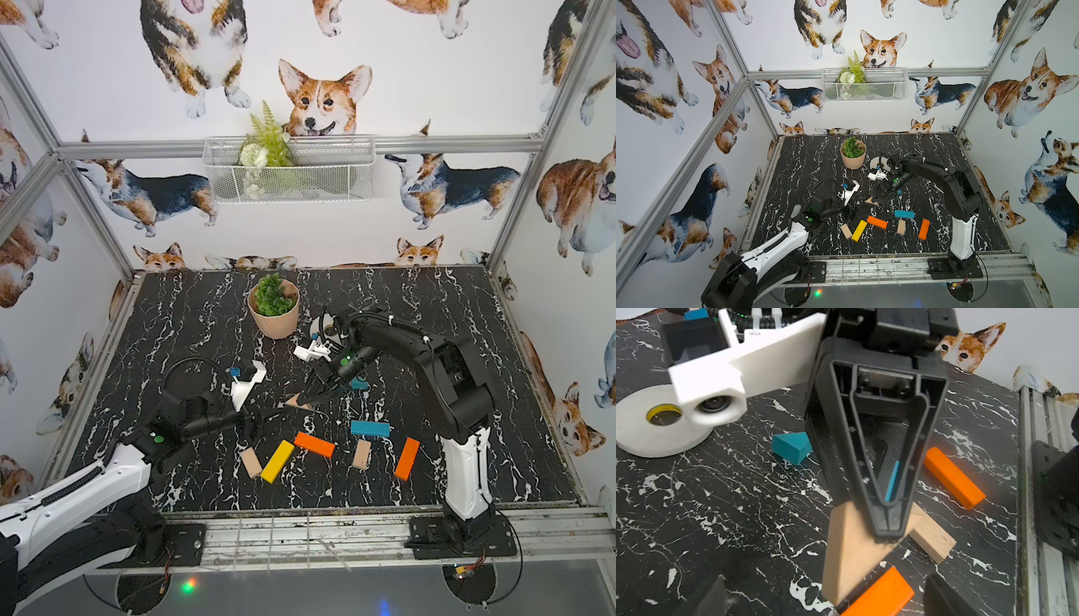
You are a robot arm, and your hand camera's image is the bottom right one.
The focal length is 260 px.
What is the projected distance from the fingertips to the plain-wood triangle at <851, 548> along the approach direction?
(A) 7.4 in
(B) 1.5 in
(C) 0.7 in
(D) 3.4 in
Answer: C
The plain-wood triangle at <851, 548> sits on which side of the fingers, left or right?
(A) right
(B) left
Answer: A
